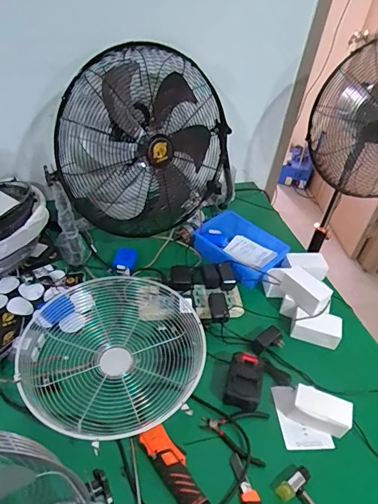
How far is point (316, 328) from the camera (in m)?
0.991
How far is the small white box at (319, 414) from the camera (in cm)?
84.8
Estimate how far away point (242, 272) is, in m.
1.176
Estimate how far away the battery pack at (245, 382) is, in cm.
88.2
